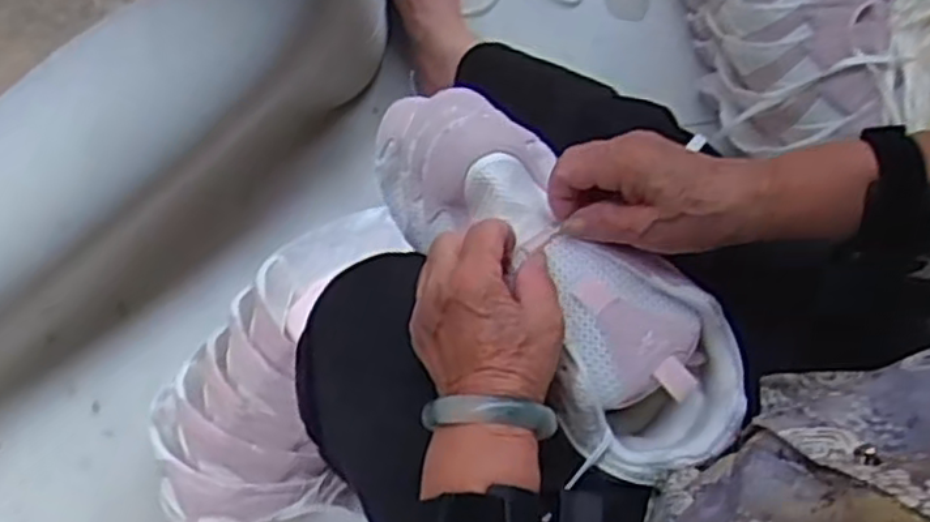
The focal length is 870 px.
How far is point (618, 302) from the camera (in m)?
0.49
